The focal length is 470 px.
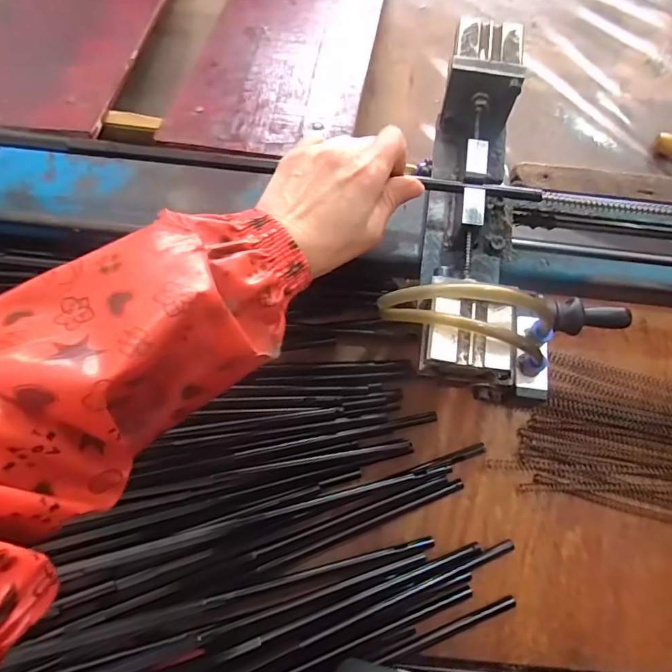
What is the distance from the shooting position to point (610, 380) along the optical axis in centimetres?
40.6

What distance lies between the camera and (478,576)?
0.377 m

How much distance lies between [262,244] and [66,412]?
0.125m

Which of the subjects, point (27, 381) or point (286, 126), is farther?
point (286, 126)

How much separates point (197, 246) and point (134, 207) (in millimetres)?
187

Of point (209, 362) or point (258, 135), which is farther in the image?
point (258, 135)

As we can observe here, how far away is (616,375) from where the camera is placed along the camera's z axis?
405 mm

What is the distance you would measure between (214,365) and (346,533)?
0.223m

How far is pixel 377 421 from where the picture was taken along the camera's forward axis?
1.316ft

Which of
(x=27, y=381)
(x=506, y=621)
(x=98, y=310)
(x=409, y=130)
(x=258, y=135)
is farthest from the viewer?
(x=409, y=130)

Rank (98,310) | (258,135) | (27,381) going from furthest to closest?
(258,135)
(98,310)
(27,381)

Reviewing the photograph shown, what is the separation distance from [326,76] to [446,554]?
0.445m

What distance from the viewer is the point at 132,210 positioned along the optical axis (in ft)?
1.281

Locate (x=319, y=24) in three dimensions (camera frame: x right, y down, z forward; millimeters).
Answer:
(-16, -334, 484)

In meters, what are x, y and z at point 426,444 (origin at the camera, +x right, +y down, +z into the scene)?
(0.081, 0.093, 0.409)

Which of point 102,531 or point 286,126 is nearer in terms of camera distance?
point 102,531

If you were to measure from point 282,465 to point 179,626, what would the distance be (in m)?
0.126

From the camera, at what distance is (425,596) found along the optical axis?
1.240 ft

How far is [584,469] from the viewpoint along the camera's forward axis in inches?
15.61

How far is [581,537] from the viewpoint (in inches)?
15.35

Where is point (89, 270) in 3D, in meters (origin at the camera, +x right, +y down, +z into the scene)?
(-0.111, -0.031, 0.229)

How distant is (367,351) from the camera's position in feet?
1.419

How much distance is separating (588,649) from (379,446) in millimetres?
222
